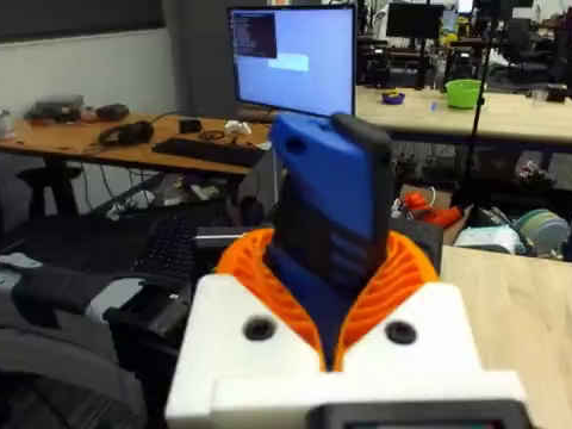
What depth does the camera see the spot at (501, 167) at? Tell me briefly.
=> Looks like 7.6 ft.
Say which is more distant from the camera: the spot at (241, 61) or the spot at (171, 274). Tell me briefly.
=> The spot at (241, 61), by depth.
Tell me how much more distant the spot at (74, 47) is than the spot at (130, 136). Tell me briefly.
=> Around 1.9 ft deeper.
How far off is the spot at (484, 238) from whoever took this picture? Tell me briefly.
=> The depth is 3.0 ft.
